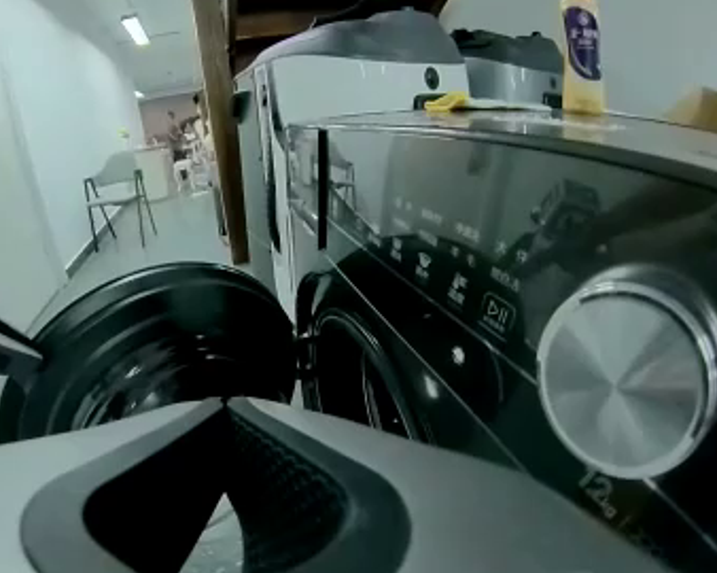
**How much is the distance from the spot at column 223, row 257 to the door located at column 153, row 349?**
The Euclidean distance from the spot at column 223, row 257 to the door located at column 153, row 349 measures 5.5 feet.

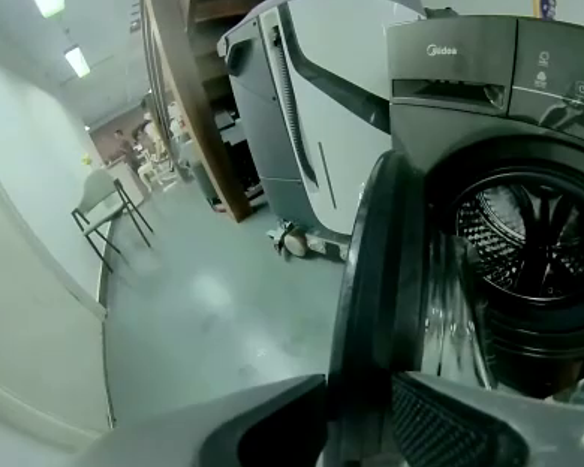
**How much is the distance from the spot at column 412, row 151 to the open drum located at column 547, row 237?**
The Euclidean distance from the spot at column 412, row 151 to the open drum located at column 547, row 237 measures 2.0 feet.

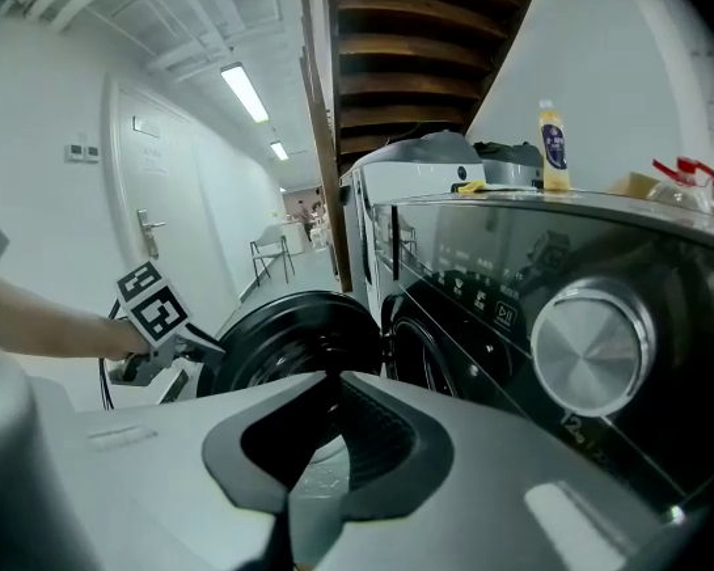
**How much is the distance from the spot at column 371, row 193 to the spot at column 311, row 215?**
The Euclidean distance from the spot at column 371, row 193 to the spot at column 311, row 215 measures 10.6 feet.

